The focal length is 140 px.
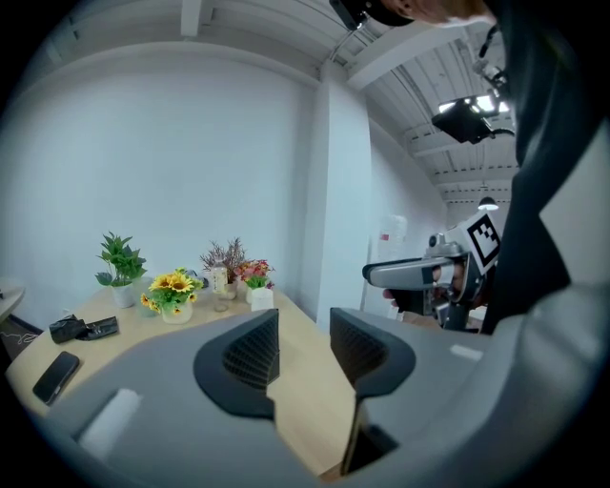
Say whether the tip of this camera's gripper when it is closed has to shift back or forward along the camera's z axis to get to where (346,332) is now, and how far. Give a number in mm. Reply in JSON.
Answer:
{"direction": "back", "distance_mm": 29}

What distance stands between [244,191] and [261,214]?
0.210 metres

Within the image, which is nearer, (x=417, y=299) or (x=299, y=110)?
(x=417, y=299)

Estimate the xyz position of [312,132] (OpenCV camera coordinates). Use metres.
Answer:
(0.068, -1.022, 1.149)

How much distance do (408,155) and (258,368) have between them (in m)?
3.368

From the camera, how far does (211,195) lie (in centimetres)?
83.9

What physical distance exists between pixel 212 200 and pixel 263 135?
64.3 centimetres

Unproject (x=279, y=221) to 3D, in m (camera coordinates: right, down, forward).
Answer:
(-0.194, -0.155, 1.093)

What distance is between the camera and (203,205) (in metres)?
0.821

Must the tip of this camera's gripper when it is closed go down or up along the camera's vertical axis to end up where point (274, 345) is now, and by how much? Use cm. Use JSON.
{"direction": "down", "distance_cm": 1.9}

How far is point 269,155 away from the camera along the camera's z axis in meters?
1.003

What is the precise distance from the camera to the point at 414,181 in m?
2.302

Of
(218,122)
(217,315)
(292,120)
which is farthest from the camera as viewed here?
(292,120)

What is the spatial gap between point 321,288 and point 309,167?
1010 mm

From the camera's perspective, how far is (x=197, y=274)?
2.480ft

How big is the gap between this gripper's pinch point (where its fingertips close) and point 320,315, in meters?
1.071

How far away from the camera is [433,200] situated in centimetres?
295.6

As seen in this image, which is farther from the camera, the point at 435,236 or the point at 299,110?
the point at 299,110

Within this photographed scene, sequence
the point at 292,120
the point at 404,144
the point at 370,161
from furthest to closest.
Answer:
the point at 404,144
the point at 370,161
the point at 292,120

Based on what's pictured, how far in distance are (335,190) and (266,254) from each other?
71.0cm

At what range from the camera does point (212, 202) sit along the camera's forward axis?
84.7cm

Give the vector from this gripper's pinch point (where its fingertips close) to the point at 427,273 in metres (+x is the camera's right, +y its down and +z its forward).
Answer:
(0.140, -0.015, 0.031)

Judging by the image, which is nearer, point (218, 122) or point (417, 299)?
point (417, 299)

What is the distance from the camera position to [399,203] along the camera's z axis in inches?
79.89

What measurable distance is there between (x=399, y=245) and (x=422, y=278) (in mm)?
1346

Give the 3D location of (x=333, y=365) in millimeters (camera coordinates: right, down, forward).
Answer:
(74, 324, 303)

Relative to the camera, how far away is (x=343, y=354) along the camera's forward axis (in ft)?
0.270
